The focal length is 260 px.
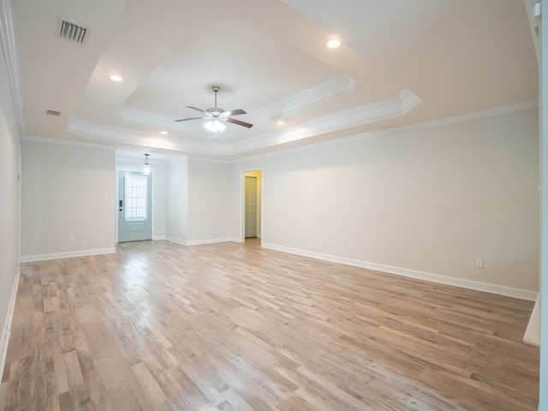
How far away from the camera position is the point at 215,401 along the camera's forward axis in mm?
1651

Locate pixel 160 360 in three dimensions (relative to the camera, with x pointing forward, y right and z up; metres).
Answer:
(2.08, -0.90, -1.23)

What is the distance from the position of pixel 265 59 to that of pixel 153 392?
135 inches

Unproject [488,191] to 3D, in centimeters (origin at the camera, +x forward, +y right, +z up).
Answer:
(372, 304, 20)

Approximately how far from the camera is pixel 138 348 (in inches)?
88.1

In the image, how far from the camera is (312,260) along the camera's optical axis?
564cm

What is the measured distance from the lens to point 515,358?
6.98 feet

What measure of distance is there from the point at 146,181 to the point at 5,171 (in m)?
6.15

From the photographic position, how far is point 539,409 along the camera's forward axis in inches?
41.4

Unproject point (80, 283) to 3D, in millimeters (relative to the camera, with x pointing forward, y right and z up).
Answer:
(3963, -2927, -1182)

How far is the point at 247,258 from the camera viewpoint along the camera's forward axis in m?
5.89

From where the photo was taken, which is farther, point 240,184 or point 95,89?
point 240,184

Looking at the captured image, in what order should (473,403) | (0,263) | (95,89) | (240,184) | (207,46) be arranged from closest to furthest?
(473,403)
(0,263)
(207,46)
(95,89)
(240,184)

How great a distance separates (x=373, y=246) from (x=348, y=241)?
1.75 ft

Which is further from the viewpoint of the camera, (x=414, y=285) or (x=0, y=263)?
(x=414, y=285)

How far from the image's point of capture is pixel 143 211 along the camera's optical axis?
8.38 meters

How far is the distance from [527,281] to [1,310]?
5611mm

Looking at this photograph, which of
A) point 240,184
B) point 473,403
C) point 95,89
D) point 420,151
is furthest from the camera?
point 240,184

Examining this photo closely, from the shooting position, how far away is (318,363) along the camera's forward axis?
6.72ft

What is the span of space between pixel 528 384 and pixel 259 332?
2035mm

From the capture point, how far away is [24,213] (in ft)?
17.3

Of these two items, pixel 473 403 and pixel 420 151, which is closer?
pixel 473 403

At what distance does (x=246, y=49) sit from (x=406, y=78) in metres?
1.79
